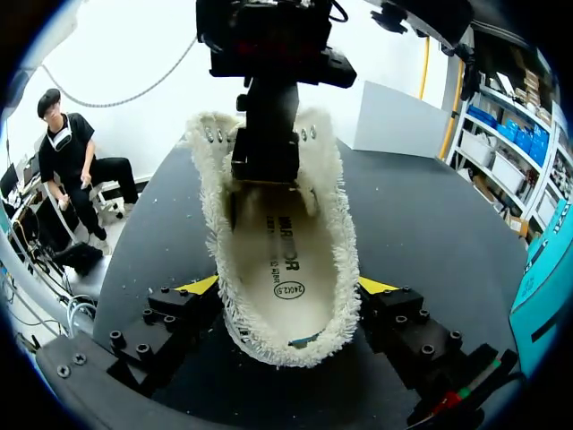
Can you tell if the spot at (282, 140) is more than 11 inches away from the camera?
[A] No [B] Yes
A
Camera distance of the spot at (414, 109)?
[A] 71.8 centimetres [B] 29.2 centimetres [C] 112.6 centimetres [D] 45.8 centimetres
B
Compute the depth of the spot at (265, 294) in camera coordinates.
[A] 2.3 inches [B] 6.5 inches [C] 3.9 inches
C
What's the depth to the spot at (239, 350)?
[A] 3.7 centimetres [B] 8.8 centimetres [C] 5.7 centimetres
B
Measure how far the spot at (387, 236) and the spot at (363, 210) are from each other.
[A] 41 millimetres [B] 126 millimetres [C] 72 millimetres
A
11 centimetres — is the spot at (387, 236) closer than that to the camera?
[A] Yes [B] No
B
